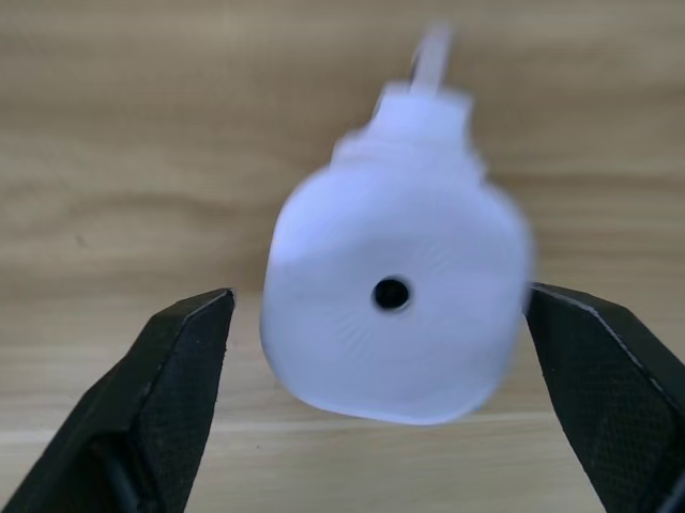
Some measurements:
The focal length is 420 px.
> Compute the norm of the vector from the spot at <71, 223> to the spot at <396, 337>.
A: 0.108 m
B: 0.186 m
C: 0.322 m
A
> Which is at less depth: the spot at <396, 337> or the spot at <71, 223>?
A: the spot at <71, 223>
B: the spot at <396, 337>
B
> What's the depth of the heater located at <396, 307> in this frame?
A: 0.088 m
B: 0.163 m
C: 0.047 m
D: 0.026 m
A
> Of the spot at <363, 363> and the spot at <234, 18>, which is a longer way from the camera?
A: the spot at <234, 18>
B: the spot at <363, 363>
A
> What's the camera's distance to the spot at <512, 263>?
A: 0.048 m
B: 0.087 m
B
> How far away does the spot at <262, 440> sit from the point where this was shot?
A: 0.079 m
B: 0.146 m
B
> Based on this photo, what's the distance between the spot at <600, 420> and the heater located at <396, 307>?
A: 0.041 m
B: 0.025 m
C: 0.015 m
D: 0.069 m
A
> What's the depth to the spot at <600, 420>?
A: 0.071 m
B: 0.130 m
A
